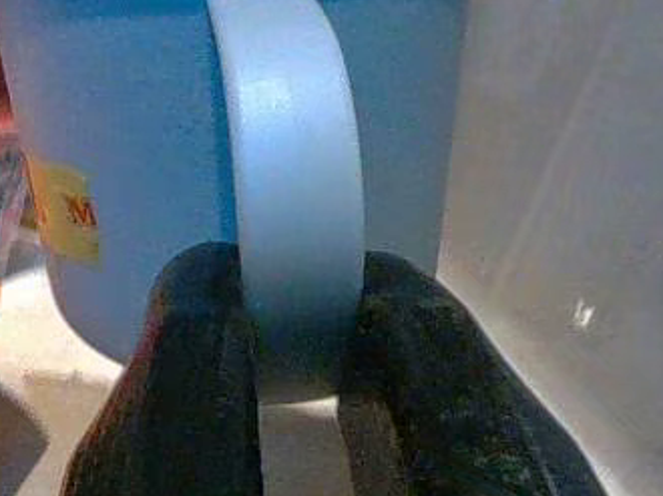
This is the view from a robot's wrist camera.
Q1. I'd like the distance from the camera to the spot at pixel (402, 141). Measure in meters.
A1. 0.122

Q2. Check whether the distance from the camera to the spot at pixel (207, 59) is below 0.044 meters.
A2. No.

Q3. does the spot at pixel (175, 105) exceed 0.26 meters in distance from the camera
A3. No.

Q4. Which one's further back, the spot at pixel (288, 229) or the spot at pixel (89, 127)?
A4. spot at pixel (89, 127)

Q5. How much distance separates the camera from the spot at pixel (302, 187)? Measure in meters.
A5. 0.081

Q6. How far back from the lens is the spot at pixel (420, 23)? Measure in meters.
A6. 0.113

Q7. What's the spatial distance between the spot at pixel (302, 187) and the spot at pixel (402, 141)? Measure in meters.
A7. 0.044

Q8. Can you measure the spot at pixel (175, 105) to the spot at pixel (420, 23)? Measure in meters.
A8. 0.036

